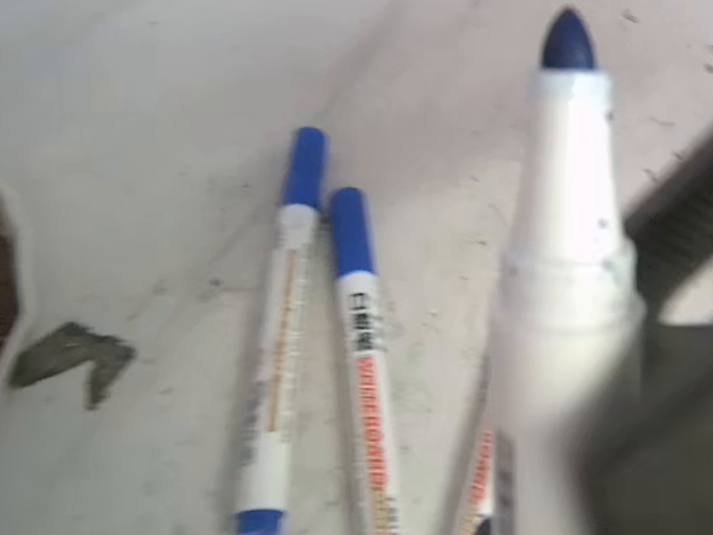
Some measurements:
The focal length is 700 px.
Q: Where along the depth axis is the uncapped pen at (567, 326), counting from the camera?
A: 5.6 centimeters
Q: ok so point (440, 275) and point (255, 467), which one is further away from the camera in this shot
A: point (440, 275)
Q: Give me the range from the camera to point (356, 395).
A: 24.9 centimeters
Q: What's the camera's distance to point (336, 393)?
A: 26.1 centimeters
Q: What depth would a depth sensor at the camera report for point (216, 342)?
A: 26.5 centimeters
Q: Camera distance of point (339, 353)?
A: 26.7 centimeters
